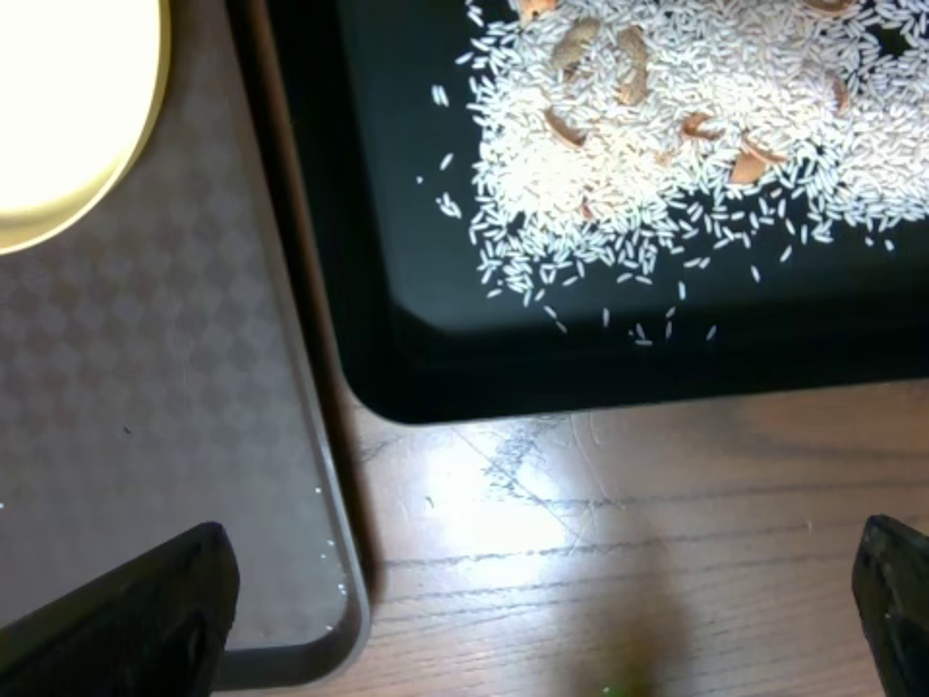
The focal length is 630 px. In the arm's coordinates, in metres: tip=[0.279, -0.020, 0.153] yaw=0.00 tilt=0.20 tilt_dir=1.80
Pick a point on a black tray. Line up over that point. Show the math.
Black tray: pixel (868, 316)
Where the gripper would land: (552, 336)
Gap right in the image ~ 0.124 m
Gap up in the image ~ 0.010 m
Image right, in the arm's axes = (cos(yaw), sin(yaw)) = (cos(0.00), sin(0.00)) = (1.000, 0.000)
Image up, in the arm's axes = (-sin(yaw), cos(yaw)) = (0.000, 1.000)
Move = gap right * image right + gap up * image up = 0.124 * (1.000, 0.000) + 0.010 * (0.000, 1.000) = (0.124, 0.010) m
Goal = tip + move = (0.279, -0.020) + (0.124, 0.010) = (0.403, -0.010) m
Length of the move = sqrt(0.124**2 + 0.010**2) = 0.124 m
Lined up before moving (within 0.02 m)? 0.124 >= 0.02, so no
